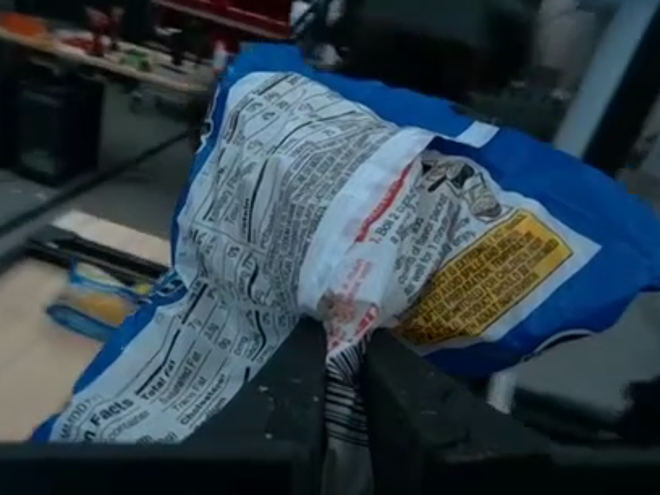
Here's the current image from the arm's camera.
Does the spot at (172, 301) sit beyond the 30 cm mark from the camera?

No.

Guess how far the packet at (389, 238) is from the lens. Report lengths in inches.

That's 4.1 in.

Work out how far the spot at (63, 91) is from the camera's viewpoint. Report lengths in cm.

I'd estimate 295.1 cm.

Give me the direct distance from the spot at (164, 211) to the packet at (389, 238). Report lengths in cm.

Close to 317.6 cm.

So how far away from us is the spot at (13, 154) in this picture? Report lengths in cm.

It's about 303.6 cm away.

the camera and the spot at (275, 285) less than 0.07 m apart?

No.

